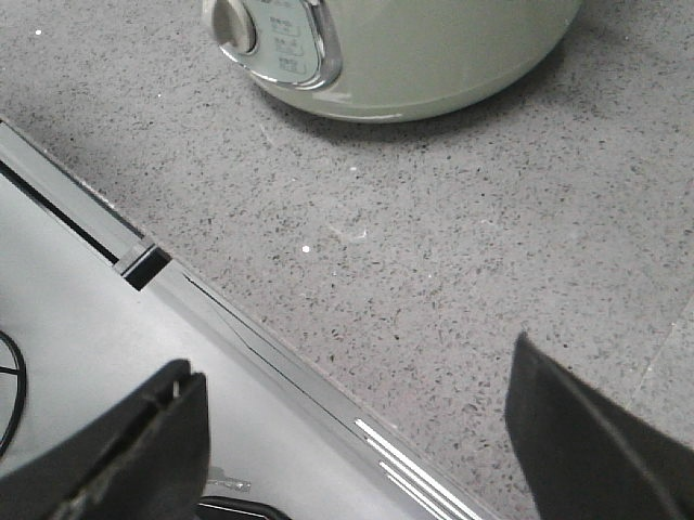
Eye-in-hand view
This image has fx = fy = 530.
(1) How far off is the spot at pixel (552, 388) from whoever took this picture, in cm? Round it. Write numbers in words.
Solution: nine centimetres
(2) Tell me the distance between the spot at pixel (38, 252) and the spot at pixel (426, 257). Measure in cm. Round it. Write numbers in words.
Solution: one hundred thirty-one centimetres
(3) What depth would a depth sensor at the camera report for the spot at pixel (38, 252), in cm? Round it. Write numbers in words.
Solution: one hundred thirty-four centimetres
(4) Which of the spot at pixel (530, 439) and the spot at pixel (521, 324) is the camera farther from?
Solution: the spot at pixel (521, 324)
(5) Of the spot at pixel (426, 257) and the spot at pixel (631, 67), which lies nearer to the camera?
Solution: the spot at pixel (426, 257)
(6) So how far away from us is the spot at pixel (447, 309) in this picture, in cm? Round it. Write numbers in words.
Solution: twenty-eight centimetres
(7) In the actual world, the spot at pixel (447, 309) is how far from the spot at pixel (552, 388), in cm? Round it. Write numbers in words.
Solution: nineteen centimetres
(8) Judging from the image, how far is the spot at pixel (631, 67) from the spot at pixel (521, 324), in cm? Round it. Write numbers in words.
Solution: twenty centimetres
